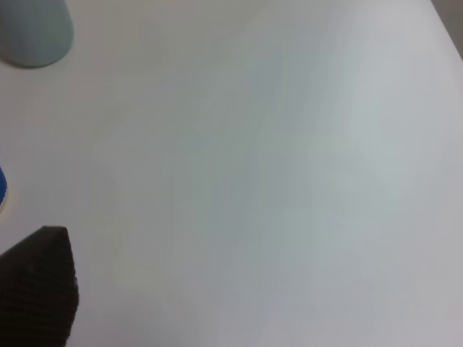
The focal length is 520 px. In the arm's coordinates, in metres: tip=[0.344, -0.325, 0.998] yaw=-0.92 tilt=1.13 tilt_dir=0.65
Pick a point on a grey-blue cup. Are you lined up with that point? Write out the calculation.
Grey-blue cup: pixel (33, 25)
Spot straight below the gripper: below the picture
Offset right in the picture ≈ -0.187 m
Offset up in the picture ≈ 0.306 m
Picture right, in the arm's axes = (cos(yaw), sin(yaw)) = (cos(-0.92), sin(-0.92)) = (0.606, -0.796)
Picture up, in the arm's axes = (-sin(yaw), cos(yaw)) = (0.796, 0.606)
Move = offset right × picture right + offset up × picture up = -0.187 × (0.606, -0.796) + 0.306 × (0.796, 0.606) = (0.130, 0.334) m
Goal = tip + move = (0.344, -0.325) + (0.130, 0.334) = (0.474, 0.009) m
Distance to move = √(0.130² + 0.334²) = 0.358 m
Lined up (within 0.02 m)? 0.358 ≥ 0.02, so no
